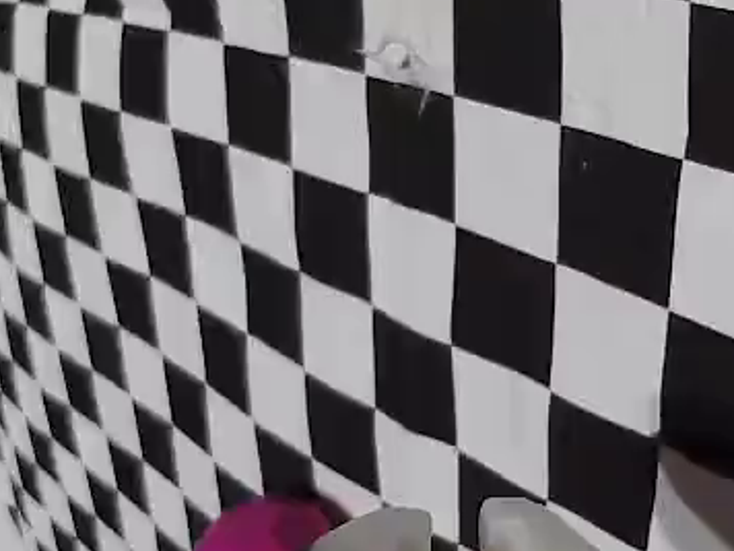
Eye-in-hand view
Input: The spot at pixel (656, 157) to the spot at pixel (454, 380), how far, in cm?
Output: 5.8 centimetres
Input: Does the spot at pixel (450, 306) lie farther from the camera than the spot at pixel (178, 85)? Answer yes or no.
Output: no
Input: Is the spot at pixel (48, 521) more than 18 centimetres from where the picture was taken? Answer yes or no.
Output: yes
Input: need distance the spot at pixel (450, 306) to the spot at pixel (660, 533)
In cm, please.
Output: 4.8 centimetres
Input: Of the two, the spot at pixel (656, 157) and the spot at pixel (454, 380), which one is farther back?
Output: the spot at pixel (454, 380)
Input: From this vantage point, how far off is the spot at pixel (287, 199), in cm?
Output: 20.2 centimetres
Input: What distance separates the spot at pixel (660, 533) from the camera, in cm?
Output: 15.4 centimetres
